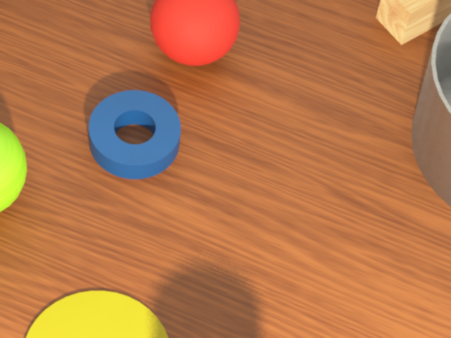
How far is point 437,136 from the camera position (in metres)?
1.059

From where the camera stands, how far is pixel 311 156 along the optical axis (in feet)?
3.641

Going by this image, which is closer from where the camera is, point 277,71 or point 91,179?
point 91,179

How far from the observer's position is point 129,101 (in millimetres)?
1103

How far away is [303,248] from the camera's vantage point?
3.489 ft

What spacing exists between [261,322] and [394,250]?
0.120 m

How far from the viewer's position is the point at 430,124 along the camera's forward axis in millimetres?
1064

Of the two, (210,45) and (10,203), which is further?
(210,45)

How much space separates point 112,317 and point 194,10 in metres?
0.250

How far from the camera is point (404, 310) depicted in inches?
41.00

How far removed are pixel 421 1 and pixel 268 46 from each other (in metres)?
0.128

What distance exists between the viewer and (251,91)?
114.0 centimetres

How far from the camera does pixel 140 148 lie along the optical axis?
107.9cm

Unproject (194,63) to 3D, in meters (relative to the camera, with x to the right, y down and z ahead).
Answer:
(-0.025, -0.084, 1.124)

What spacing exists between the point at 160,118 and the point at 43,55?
0.120m

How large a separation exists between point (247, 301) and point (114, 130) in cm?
17.4

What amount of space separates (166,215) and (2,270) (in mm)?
129

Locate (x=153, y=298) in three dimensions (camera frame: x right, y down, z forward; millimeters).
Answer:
(-52, 94, 1031)

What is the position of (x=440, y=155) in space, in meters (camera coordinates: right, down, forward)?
(0.161, -0.010, 1.065)

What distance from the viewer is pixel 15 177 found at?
40.23 inches
